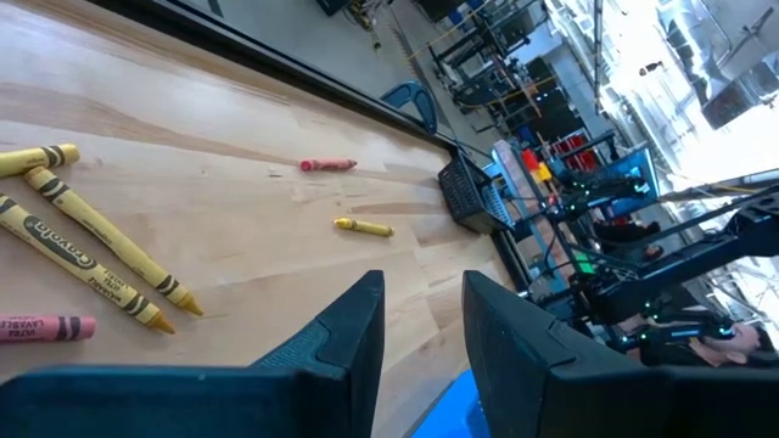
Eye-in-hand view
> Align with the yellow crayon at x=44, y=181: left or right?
I'd say left.
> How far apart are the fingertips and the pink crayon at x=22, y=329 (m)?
The gap is 0.143 m.
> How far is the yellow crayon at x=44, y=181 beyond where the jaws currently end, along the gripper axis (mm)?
63 mm or so.
